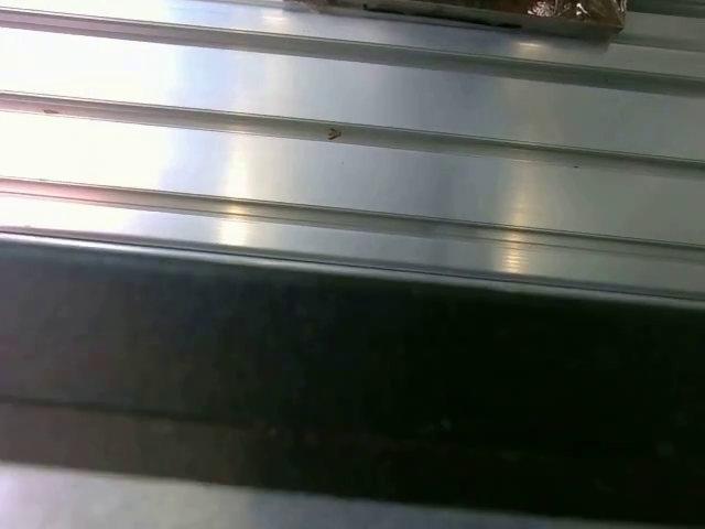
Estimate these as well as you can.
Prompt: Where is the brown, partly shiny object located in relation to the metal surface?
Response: The brown, partly shiny object is resting on the metal surface, at the top edge of the view.

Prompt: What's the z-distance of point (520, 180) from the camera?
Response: 0.200 m

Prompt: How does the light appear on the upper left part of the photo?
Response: The light there is very bright, producing a strong, washed-out glare.

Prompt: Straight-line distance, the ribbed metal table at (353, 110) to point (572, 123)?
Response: 0.103 m

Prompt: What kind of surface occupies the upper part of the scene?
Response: It is a silvery metal surface with long parallel grooves running across it.

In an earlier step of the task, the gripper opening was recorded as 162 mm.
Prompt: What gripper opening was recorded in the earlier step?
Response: The recorded gripper opening was 162 mm.

